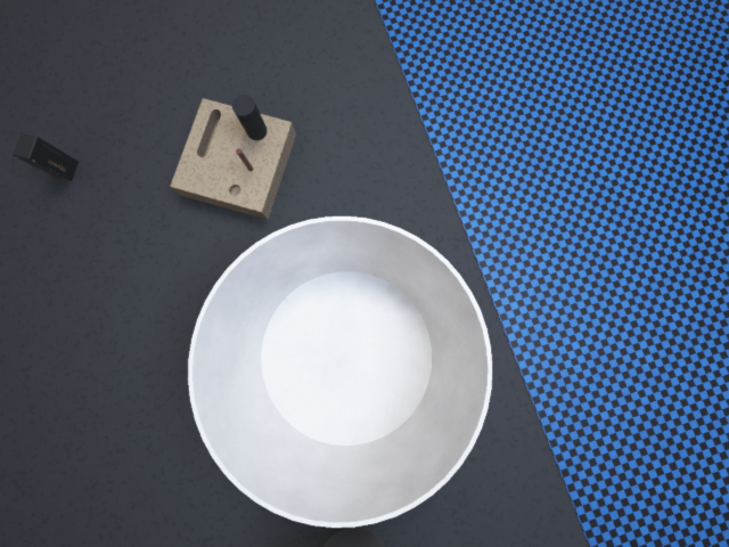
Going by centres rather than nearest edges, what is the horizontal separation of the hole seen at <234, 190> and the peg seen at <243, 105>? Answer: ~6 centimetres.
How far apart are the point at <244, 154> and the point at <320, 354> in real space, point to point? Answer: ~19 centimetres.
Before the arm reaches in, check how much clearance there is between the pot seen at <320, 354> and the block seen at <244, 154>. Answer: ~6 centimetres.
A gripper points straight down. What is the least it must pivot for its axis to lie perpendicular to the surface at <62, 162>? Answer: ~90 degrees.
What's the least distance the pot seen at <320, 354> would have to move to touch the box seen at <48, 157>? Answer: ~21 centimetres.
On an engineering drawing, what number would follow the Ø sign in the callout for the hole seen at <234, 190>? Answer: ~1 centimetre.
